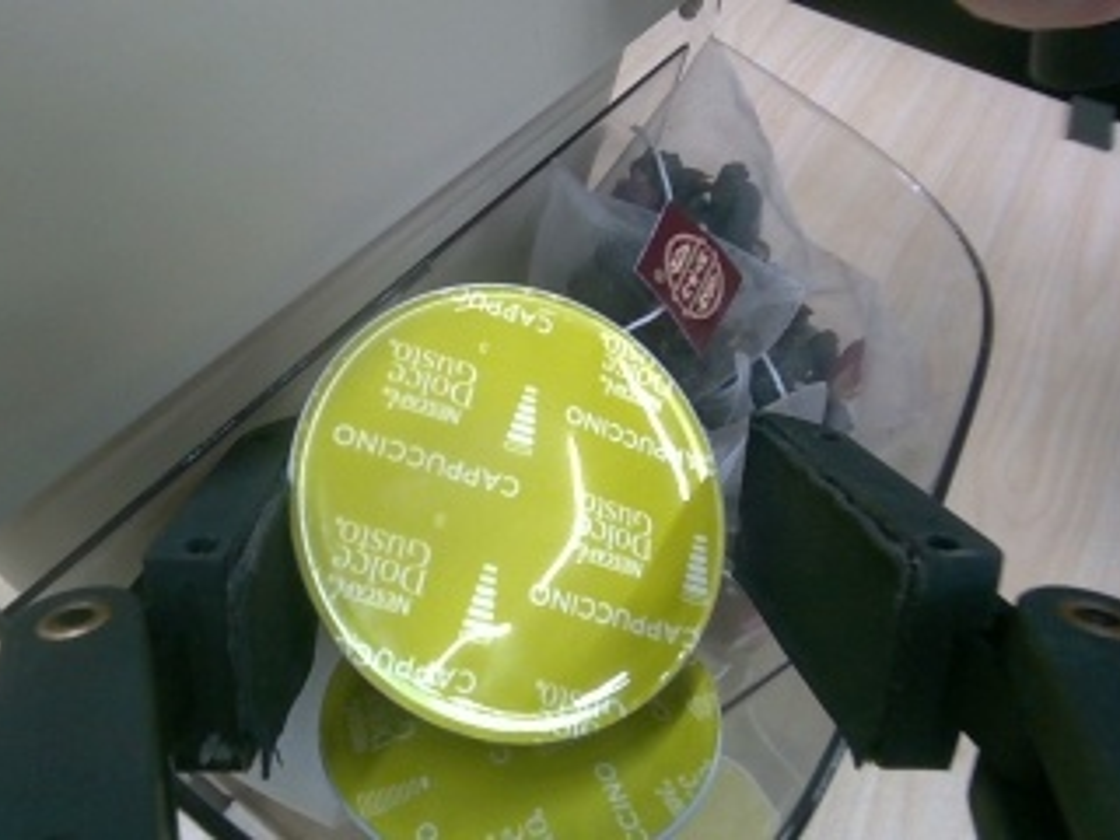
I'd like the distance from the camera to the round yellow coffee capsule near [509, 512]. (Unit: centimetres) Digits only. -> 7.7
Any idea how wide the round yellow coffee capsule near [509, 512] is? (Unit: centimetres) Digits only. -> 4.4
